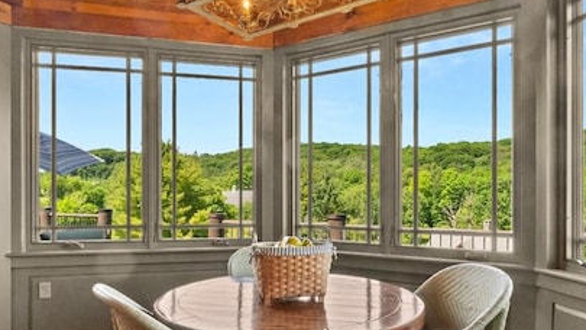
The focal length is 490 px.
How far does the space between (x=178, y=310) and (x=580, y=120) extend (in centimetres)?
229

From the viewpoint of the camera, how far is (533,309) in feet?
9.05

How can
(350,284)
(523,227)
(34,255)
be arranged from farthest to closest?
(34,255) > (523,227) > (350,284)

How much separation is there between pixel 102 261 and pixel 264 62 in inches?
76.6

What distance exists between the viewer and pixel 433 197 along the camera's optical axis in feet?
10.8

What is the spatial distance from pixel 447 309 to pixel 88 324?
2622mm

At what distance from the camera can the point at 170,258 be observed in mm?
3662

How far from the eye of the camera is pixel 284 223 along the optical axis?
3.83 metres

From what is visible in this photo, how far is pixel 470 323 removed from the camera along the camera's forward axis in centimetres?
182

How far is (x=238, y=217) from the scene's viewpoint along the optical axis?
3.89m

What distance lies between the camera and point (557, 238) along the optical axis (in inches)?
107

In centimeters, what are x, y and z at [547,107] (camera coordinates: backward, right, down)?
(-277, 143, -32)

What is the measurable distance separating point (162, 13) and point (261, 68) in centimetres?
84

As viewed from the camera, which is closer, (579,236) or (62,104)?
(579,236)

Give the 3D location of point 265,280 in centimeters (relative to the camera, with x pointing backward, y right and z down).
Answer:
(-193, -11, 46)

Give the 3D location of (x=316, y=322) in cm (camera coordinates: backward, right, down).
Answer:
(-166, 8, 54)

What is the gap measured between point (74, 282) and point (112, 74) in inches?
61.4

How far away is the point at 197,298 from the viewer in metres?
2.03

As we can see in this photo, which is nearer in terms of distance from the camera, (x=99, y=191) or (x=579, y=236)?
(x=579, y=236)

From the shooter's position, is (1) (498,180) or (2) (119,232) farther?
(2) (119,232)

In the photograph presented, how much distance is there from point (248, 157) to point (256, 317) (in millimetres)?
2314

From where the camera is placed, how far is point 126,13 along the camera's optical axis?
375cm

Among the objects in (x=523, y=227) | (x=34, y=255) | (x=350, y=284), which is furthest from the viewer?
(x=34, y=255)
